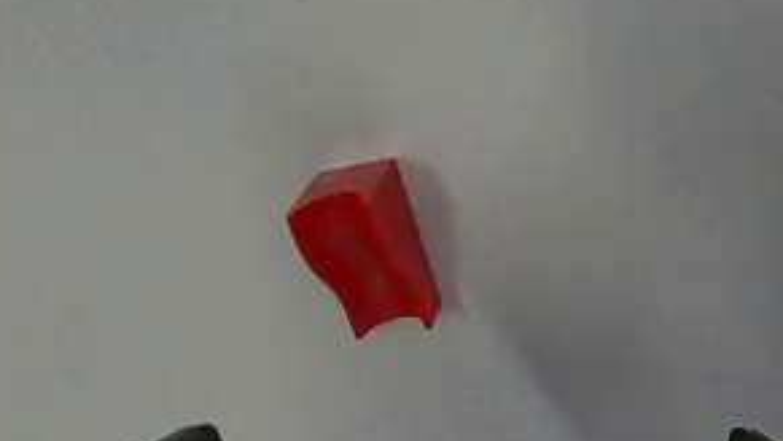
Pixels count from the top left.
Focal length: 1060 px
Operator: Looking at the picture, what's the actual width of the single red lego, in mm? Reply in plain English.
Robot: That'd be about 21 millimetres.
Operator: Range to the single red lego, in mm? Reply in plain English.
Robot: That's 189 millimetres.
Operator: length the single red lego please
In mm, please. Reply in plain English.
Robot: close to 31 millimetres
